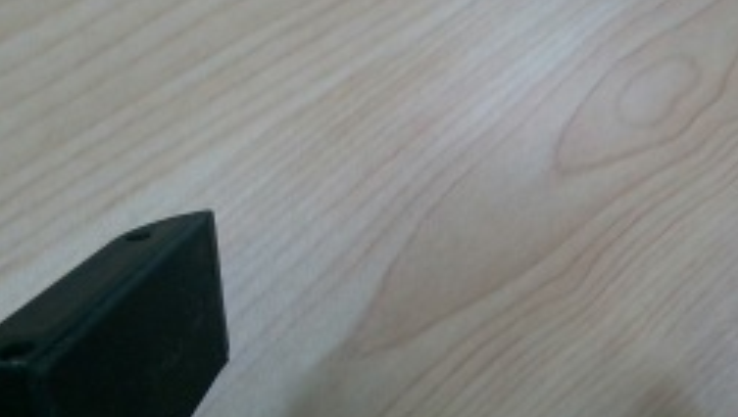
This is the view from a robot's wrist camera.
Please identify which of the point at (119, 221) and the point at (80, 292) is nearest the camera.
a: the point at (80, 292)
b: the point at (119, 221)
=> a: the point at (80, 292)
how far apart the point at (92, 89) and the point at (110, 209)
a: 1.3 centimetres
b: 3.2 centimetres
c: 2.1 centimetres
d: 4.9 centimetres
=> b: 3.2 centimetres
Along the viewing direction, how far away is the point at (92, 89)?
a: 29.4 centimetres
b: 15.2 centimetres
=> b: 15.2 centimetres
